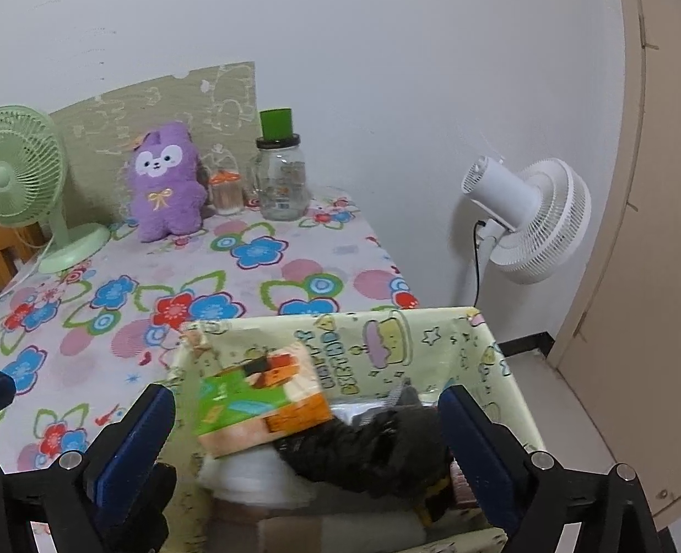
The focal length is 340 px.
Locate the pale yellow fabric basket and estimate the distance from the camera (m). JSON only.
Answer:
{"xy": [446, 352], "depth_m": 0.232}

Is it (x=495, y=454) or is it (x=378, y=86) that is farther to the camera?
(x=378, y=86)

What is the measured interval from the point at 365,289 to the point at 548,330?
44.93 inches

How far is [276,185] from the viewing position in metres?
0.533

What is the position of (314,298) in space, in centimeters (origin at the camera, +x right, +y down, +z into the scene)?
(-3.0, 2.5, 38.9)

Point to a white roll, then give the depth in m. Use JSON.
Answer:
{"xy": [263, 473], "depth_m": 0.161}

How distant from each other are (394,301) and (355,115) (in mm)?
430

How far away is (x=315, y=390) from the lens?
6.38 inches

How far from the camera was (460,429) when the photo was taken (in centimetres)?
9.4

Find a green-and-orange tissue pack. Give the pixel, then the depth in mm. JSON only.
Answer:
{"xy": [259, 401], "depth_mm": 161}

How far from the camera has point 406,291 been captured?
0.403m

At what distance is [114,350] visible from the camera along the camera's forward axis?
30.9cm

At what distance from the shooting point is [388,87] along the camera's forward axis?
61.0 centimetres

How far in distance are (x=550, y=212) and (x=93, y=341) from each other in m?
0.763

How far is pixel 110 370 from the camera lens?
0.932 ft

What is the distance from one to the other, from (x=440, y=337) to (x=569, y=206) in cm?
49.3

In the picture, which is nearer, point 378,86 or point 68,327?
point 68,327

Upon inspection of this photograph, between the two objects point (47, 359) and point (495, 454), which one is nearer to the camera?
point (495, 454)

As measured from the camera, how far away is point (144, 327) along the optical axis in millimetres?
341

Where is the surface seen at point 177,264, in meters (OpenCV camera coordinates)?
(-0.239, -0.020, 0.459)
